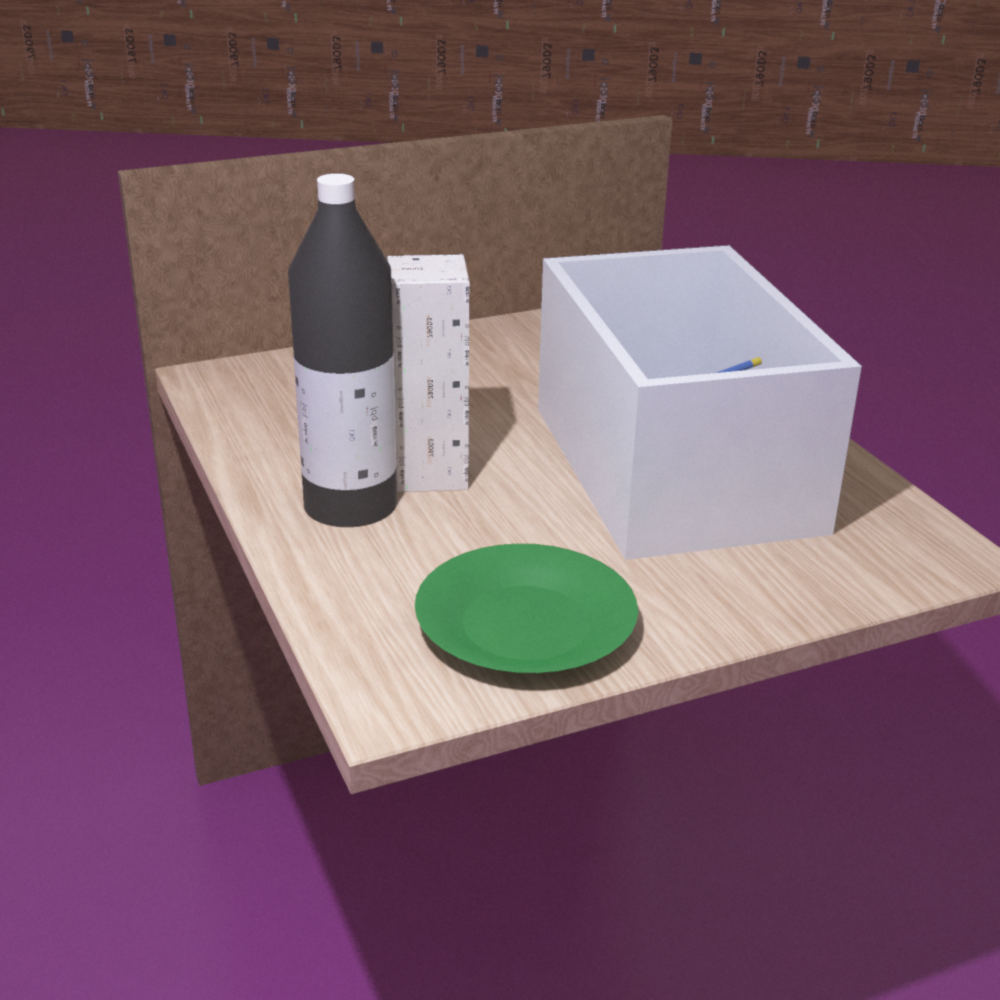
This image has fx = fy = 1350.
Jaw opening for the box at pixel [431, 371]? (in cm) 6.7 cm
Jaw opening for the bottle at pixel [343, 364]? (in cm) 8.5 cm
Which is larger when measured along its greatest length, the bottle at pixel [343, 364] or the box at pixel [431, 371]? The bottle
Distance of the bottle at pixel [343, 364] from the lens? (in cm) 115.2 cm
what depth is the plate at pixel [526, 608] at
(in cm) 112.3 cm
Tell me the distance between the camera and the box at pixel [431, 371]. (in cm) 122.9 cm
